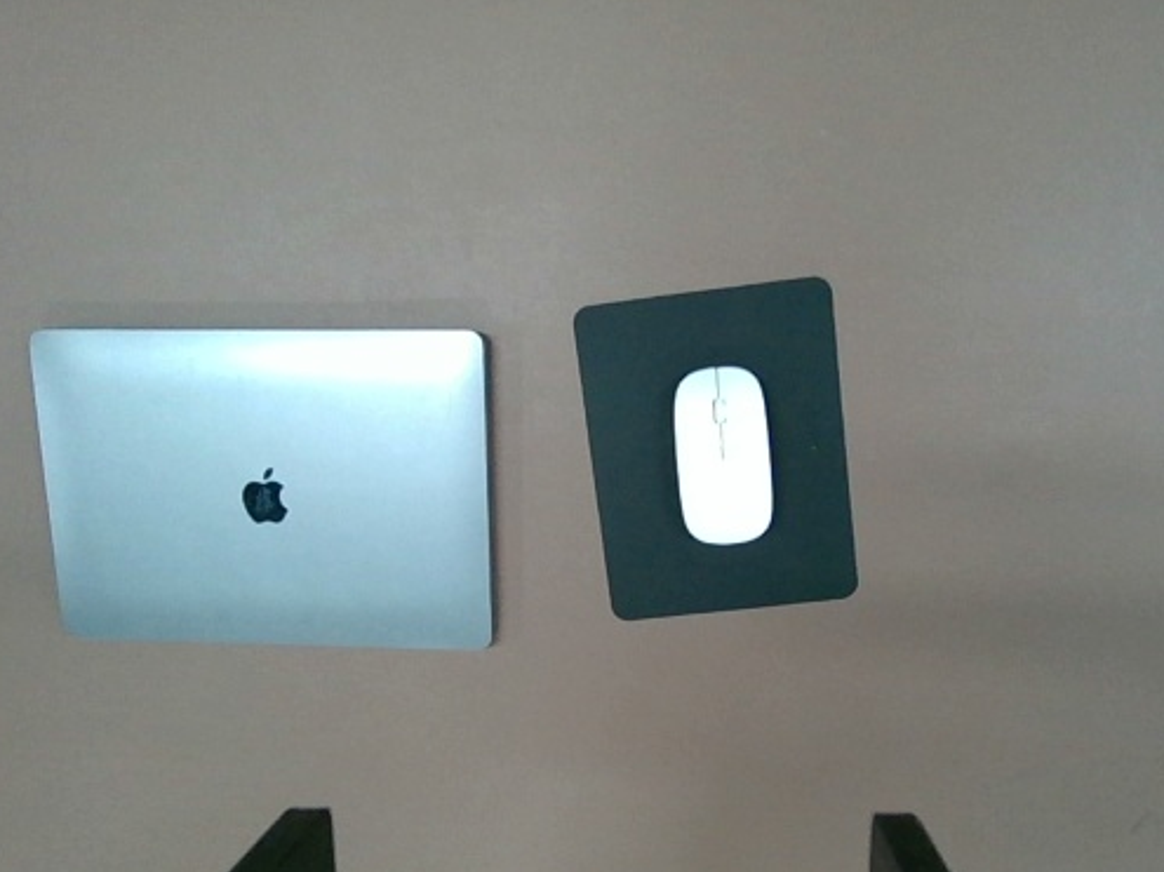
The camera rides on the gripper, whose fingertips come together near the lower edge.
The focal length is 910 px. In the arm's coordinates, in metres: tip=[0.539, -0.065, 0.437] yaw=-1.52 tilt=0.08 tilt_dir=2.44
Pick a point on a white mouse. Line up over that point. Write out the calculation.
White mouse: pixel (716, 405)
Where the gripper would land: (678, 514)
Error right in the image ≈ 0.026 m
Error up in the image ≈ 0.071 m
Image right, in the arm's axes = (cos(yaw), sin(yaw)) = (cos(-1.52), sin(-1.52)) = (0.051, -0.999)
Image up, in the arm's axes = (-sin(yaw), cos(yaw)) = (0.999, 0.051)
Move = error right × image right + error up × image up = 0.026 × (0.051, -0.999) + 0.071 × (0.999, 0.051) = (0.072, -0.022) m
Goal = tip + move = (0.539, -0.065) + (0.072, -0.022) = (0.611, -0.087) m
Length of the move = √(0.072² + (-0.022)²) = 0.075 m
Lined up to begin with (within 0.02 m)? 0.075 ≥ 0.02, so no
